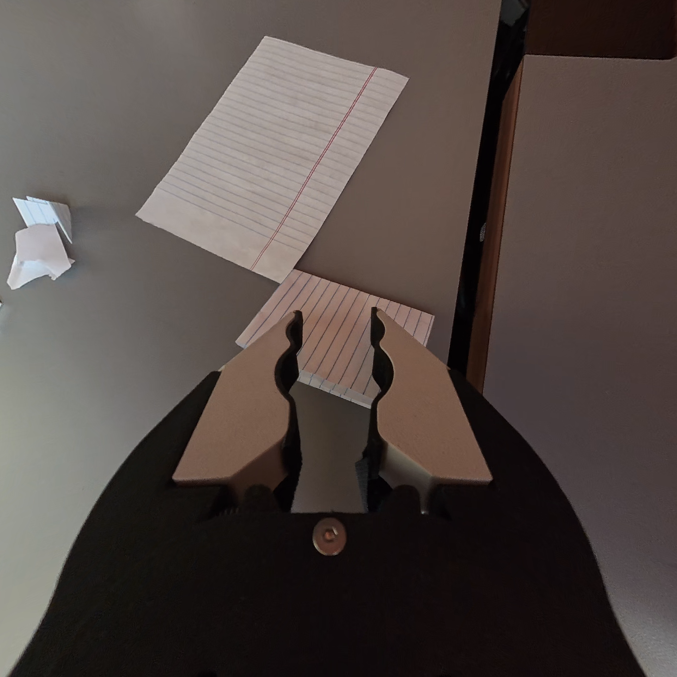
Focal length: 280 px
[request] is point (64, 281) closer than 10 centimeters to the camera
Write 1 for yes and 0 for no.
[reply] 0
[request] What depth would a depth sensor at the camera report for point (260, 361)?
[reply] 10 centimeters
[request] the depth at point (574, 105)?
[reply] 19 centimeters
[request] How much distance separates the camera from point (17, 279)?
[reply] 20 centimeters
